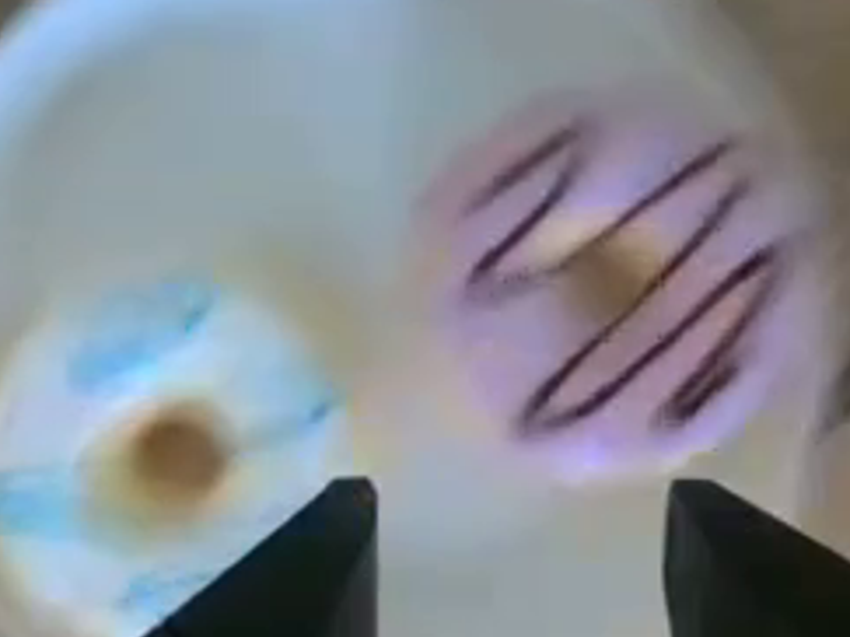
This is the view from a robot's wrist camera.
<question>Suppose the image were accidentally flipped left-to-right. On which side of centre would the pink donut then be, left or right?</question>
<answer>Left.</answer>
<question>Someone sees this photo reflected in a mirror. Which half, left or right, should they look at to find the pink donut?</question>
<answer>Left.</answer>
<question>Suppose a half-photo thumbnail must include the part of the white plate at x=215, y=110. Which half, right or left, should it show?</question>
<answer>Left.</answer>
